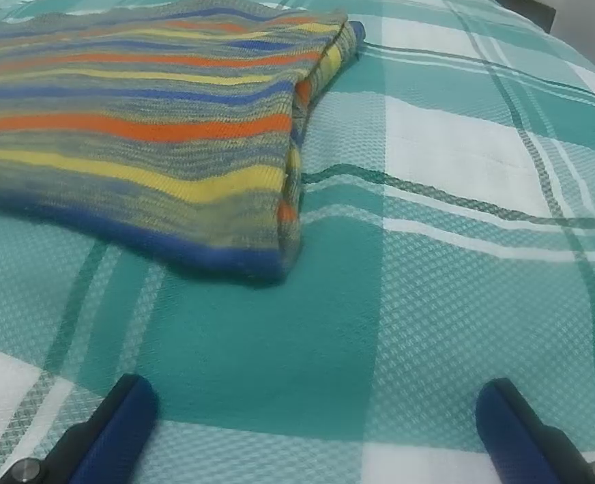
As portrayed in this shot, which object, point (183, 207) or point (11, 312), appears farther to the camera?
point (183, 207)

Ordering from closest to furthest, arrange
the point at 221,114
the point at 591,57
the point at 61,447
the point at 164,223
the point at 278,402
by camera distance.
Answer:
1. the point at 61,447
2. the point at 278,402
3. the point at 164,223
4. the point at 221,114
5. the point at 591,57

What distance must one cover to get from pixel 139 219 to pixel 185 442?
6.9 centimetres

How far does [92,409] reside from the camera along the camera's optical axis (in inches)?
3.54

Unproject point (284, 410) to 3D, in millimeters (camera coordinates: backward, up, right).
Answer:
(-94, -40, -3)

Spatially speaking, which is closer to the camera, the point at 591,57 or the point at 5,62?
the point at 5,62

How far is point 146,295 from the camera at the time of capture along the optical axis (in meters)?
0.114

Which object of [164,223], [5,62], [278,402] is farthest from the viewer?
[5,62]

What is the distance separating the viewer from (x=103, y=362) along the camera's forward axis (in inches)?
3.91

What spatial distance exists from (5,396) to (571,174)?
0.240 metres

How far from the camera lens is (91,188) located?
13.2cm

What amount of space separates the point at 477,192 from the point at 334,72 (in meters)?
0.111

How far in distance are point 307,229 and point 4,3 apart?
2.191 ft

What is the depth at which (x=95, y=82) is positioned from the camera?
7.50 inches

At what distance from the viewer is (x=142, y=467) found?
84 mm

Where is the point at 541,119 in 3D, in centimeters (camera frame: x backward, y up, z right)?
(-21.2, 7.5, 14.4)

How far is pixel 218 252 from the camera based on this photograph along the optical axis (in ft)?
0.393

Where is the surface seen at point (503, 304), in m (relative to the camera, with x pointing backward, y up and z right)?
(-0.115, -0.018, 0.062)

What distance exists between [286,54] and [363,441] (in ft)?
0.648

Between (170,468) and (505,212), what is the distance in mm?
142

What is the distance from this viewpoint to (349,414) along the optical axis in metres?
0.093

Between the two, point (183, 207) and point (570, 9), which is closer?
point (183, 207)

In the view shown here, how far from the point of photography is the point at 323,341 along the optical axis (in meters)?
0.105
